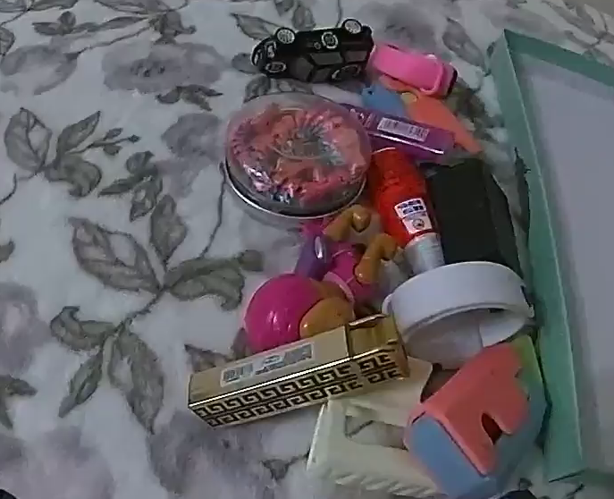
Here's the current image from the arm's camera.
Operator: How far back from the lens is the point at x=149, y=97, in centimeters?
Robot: 30.1 cm
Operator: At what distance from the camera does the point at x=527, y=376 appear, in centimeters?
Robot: 21.0 cm
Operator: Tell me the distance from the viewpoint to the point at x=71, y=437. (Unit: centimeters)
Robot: 19.0 cm
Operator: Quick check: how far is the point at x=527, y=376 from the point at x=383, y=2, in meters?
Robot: 0.307 m
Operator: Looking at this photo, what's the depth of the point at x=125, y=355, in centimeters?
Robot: 21.2 cm
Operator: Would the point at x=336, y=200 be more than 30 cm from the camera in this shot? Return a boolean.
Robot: False
